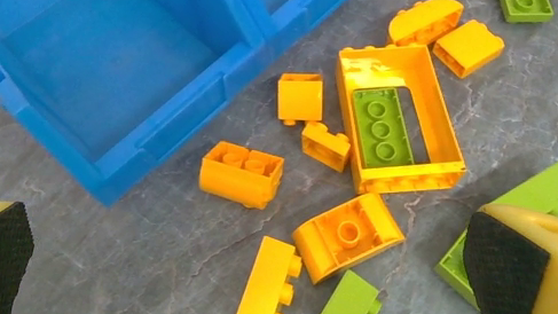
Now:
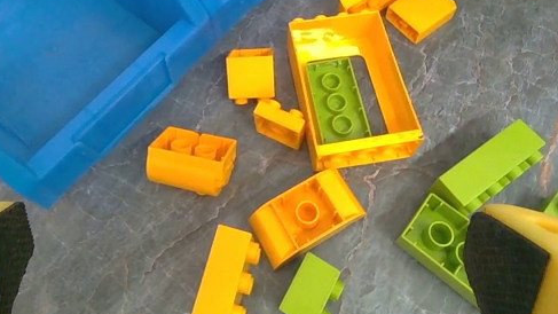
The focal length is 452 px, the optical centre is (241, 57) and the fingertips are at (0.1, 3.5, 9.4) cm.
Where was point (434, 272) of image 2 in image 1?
[470, 301]
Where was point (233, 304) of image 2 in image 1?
[274, 312]
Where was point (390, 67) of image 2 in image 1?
[435, 99]
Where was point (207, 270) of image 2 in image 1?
[251, 278]
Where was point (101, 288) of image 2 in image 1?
[151, 286]
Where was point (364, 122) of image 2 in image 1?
[407, 150]
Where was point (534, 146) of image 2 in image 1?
out of view
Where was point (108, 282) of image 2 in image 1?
[157, 281]
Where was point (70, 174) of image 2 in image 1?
[131, 178]
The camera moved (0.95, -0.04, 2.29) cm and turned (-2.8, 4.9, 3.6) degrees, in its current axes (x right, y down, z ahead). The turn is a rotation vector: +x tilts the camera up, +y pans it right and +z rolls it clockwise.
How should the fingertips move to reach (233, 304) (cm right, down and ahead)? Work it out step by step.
In image 1: (274, 312)
Lens distortion: small
Corrected for the turn = (274, 312) rotated by (2.8, -4.9, -3.6) degrees = (250, 281)
Disparity in y = 281 - 304 = -23 px
Pixels from centre = 281 - 57 = 224 px
Depth = (focal length * move down - pixels from centre * move ahead) / disparity = (452 * (-0.04) - 224 * 2.29) / (-23) = (-18.08 - 512.96) / (-23) = -531.04 / (-23) = 23.1 cm
Right of the camera = (x - centre x) * depth / focal length = (233 - 241) * 23.1 / 452 = -0.4 cm
Down from the camera = (y - centre y) * depth / focal length = (304 - 57) * 23.1 / 452 = 12.6 cm
From the fingertips = (right, down, depth) - fingertips = (-0.4, 12.6, 23.1) - (0.1, 3.5, 9.4) = (-0.5, 9.1, 13.7) cm
Is that point where the fingertips would close? no
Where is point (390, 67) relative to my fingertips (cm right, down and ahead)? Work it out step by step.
In image 1: (435, 99)
Lens distortion: small
Corrected for the turn = (435, 99) rotated by (2.8, -4.9, -3.6) degrees = (392, 65)
Disparity in x = 392 - 390 = 2 px, too small to triangulate
Depth by eye ≈ 29.7 cm
Right of the camera = (x - centre x) * depth / focal length = (390 - 241) * 29.7 / 452 = 9.8 cm
Down from the camera = (y - centre y) * depth / focal length = (67 - 57) * 29.7 / 452 = 0.7 cm
From the fingertips = (right, down, depth) - fingertips = (9.8, 0.7, 29.7) - (0.1, 3.5, 9.4) = (9.7, -2.8, 20.3) cm
Is that point where the fingertips would close? no
